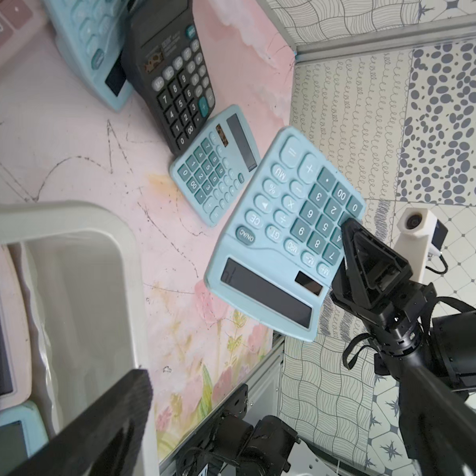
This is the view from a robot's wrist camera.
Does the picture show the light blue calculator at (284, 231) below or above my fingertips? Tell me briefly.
In the picture, the light blue calculator at (284, 231) is above the fingertips.
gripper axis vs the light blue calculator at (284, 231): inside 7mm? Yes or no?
no
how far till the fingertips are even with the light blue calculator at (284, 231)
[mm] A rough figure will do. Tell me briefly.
About 145mm.
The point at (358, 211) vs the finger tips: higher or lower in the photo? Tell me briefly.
In the photo, the point at (358, 211) appears higher than the finger tips.
